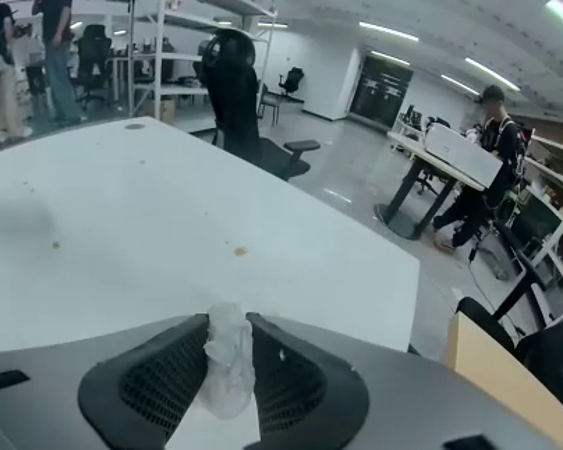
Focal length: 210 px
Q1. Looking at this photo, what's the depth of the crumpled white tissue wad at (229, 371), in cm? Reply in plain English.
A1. The camera sees the crumpled white tissue wad at (229, 371) at a depth of 9.5 cm.

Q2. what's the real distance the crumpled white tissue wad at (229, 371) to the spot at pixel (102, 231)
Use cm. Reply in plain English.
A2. The direct distance between the crumpled white tissue wad at (229, 371) and the spot at pixel (102, 231) works out to 21.3 cm.

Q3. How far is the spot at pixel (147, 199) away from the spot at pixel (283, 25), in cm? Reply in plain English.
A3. The segment joining the spot at pixel (147, 199) and the spot at pixel (283, 25) has a length of 728.0 cm.

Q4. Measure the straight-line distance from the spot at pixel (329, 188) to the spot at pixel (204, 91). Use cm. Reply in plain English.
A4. The vector from the spot at pixel (329, 188) to the spot at pixel (204, 91) has a length of 184.8 cm.

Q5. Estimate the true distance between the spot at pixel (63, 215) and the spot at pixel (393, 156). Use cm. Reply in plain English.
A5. Between the spot at pixel (63, 215) and the spot at pixel (393, 156), the distance is 538.0 cm.

